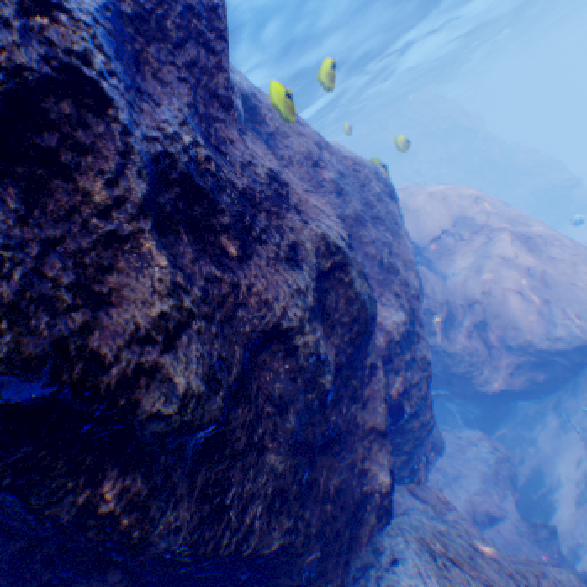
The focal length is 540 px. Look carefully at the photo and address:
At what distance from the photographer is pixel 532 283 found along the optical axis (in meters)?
12.0

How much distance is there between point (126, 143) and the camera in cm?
271

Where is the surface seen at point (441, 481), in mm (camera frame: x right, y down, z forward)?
(2696, 3379, 11214)

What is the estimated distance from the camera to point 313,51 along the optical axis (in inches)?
770

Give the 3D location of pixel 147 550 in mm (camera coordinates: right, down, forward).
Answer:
(-811, 1352, 3135)

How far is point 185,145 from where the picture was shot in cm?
317

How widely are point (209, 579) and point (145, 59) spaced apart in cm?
352

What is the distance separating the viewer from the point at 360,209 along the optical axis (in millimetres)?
7520

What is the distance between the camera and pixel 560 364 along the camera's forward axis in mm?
11517

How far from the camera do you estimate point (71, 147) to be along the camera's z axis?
7.81 feet

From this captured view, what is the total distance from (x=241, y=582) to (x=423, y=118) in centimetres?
3931

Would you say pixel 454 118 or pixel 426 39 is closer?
pixel 426 39

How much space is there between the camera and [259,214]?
3661mm

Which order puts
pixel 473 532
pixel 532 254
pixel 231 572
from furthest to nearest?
1. pixel 532 254
2. pixel 473 532
3. pixel 231 572

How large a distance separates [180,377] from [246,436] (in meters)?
0.94

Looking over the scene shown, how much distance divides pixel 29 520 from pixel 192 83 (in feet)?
9.18

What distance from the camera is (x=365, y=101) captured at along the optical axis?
1306 inches

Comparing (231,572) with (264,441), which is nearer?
(264,441)

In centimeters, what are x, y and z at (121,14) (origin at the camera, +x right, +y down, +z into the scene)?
(-107, -174, 302)

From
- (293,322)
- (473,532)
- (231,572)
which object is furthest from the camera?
(473,532)

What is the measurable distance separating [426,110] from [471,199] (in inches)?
1101

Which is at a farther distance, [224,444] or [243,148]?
[243,148]

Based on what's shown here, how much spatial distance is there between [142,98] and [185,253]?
962mm
